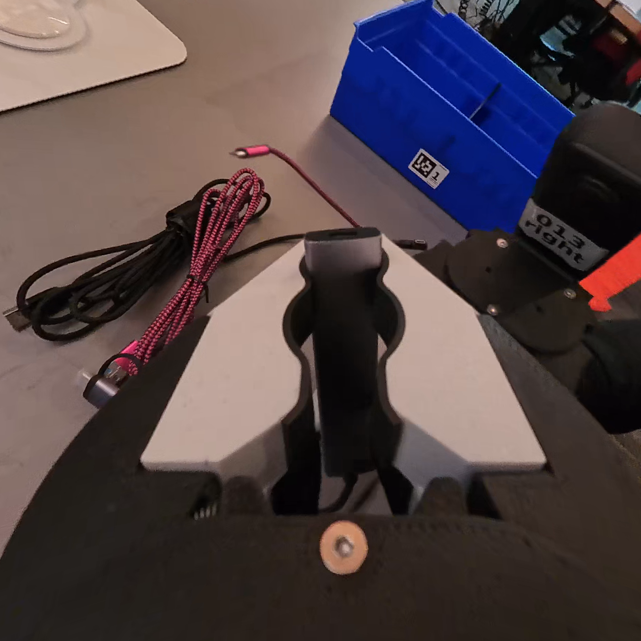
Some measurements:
Q: does pixel column 323, row 363 sit closer to the lens than pixel column 9, row 217 does
True or false?
A: True
Q: Give the depth of pixel column 325, row 132 relative to the camera.
A: About 41.6 centimetres
Q: camera to pixel column 512, row 450 distance pls
A: About 6.5 centimetres
